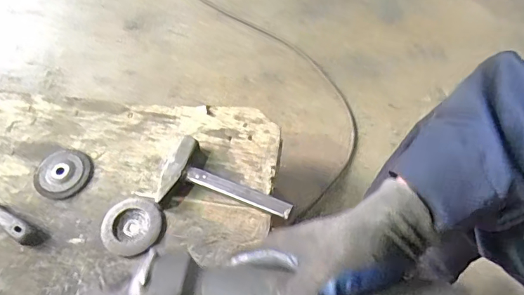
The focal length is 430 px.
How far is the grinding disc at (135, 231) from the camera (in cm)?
70.6
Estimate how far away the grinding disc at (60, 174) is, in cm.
76.2
